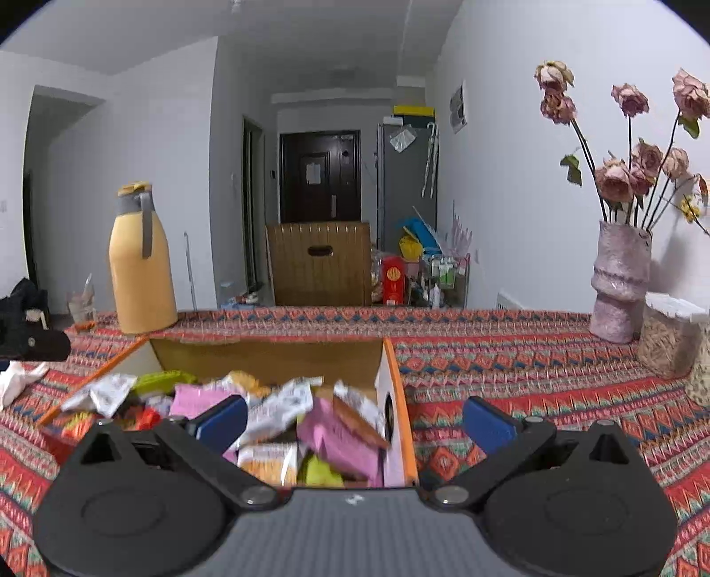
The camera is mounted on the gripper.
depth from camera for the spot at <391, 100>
Roughly 3.91 metres.
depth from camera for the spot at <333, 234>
Roughly 1.22 metres.
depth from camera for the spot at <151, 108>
Roughly 2.14 metres.
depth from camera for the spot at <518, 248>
Roughly 1.28 metres.
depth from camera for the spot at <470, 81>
Roughly 1.58 metres.
